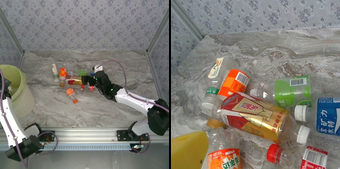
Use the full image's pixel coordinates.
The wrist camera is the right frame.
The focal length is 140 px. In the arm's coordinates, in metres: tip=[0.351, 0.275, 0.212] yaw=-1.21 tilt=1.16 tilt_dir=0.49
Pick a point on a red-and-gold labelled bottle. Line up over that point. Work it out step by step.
Red-and-gold labelled bottle: at (255, 118)
Spot straight below the gripper: (303, 167)
Offset right in the image ≈ -0.071 m
Offset up in the image ≈ 0.080 m
Image right, in the arm's axes = (cos(yaw), sin(yaw)) = (cos(-1.21), sin(-1.21)) = (0.353, -0.936)
Image up, in the arm's axes = (-sin(yaw), cos(yaw)) = (0.936, 0.353)
Move = offset right × image right + offset up × image up = -0.071 × (0.353, -0.936) + 0.080 × (0.936, 0.353) = (0.050, 0.095) m
Goal = tip + move = (0.351, 0.275) + (0.050, 0.095) = (0.401, 0.370) m
Length of the move = √(0.050² + 0.095²) = 0.107 m
Lined up to begin with (within 0.02 m)? 0.107 ≥ 0.02, so no
